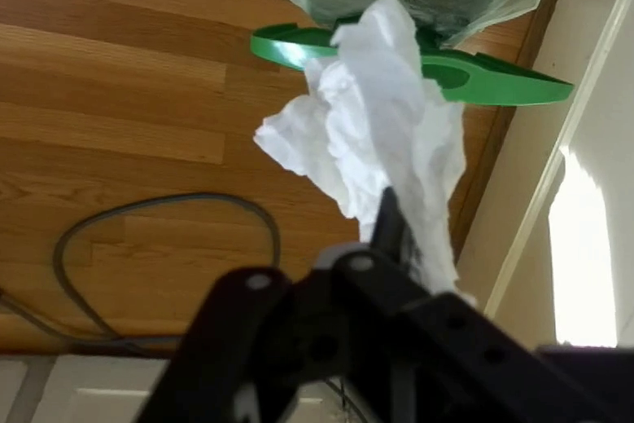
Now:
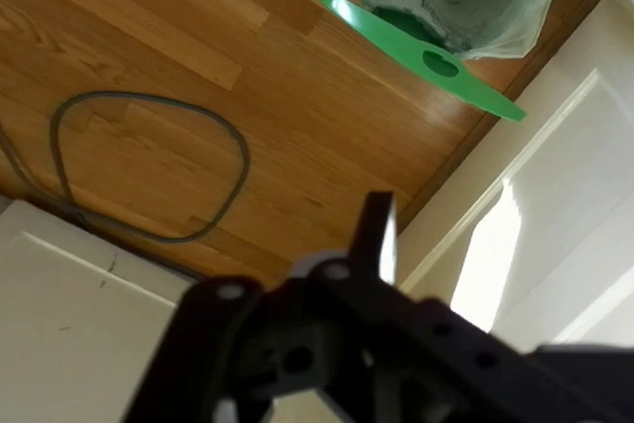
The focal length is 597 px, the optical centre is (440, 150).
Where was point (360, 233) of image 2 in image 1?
on the gripper
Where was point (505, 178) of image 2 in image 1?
[562, 146]
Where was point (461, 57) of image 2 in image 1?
[462, 39]
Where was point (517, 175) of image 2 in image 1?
[575, 138]
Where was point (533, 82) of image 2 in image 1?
[552, 23]
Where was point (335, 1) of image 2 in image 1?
[276, 45]
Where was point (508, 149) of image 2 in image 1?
[552, 110]
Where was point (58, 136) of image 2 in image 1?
[68, 278]
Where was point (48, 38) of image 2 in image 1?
[6, 186]
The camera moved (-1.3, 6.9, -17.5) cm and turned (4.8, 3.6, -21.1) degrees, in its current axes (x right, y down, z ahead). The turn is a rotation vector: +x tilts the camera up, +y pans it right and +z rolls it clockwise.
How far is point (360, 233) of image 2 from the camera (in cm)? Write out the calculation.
Same point in image 1: it moves with the camera, so can't triangulate
Estimated depth ≈ 13.2 cm
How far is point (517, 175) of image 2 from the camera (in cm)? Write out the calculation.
Same point in image 1: (575, 138)
Lens distortion: small
Without the rotation = (575, 138) rotated by (-4.8, -3.6, 21.1) degrees = (524, 229)
Shift in y = 229 - 175 = 54 px
Pixels from centre = 229 - 150 = 79 px
Depth = (focal length · move down - pixels from centre · move ahead) / shift = (597 · 6.9 - 79 · (-17.5)) / 54 = (4119.3 - (-1382.5)) / 54 = 5501.8 / 54 = 101.9 cm
